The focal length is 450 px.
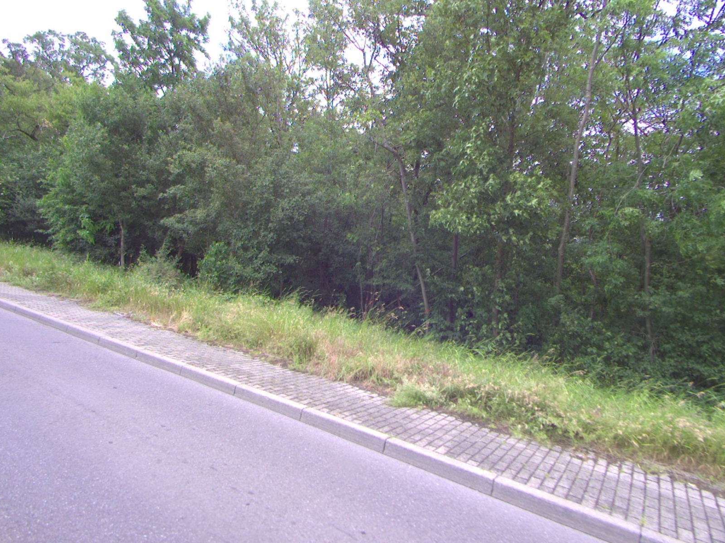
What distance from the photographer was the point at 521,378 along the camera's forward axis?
5701mm

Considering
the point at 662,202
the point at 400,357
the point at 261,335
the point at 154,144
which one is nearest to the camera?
the point at 400,357

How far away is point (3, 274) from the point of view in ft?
42.5

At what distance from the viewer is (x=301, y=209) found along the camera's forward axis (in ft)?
45.7

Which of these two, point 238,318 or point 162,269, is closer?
point 238,318

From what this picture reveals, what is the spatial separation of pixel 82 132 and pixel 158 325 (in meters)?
12.9

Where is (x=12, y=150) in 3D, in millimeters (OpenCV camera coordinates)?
(-19276, -6435, 25740)

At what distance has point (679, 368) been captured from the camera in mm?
8693

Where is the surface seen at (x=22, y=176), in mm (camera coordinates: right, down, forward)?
(-17033, -4596, 23408)

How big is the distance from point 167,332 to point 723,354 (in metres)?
10.2

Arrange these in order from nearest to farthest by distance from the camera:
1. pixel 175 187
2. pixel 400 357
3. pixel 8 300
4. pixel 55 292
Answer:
pixel 400 357
pixel 8 300
pixel 55 292
pixel 175 187

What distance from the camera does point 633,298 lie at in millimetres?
9067

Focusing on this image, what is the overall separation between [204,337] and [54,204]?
1808 cm

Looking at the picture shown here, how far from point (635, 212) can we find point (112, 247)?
743 inches

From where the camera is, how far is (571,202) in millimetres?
11357

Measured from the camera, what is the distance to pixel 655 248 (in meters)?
9.61

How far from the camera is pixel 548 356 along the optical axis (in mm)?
10596

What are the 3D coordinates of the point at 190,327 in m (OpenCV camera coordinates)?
(-2.99, 0.94, 7.94)

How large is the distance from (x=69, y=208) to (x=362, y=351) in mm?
17254

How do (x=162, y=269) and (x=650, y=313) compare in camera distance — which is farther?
(x=162, y=269)

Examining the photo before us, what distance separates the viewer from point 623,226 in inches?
348

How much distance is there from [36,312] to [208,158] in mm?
7539

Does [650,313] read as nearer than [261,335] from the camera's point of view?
No
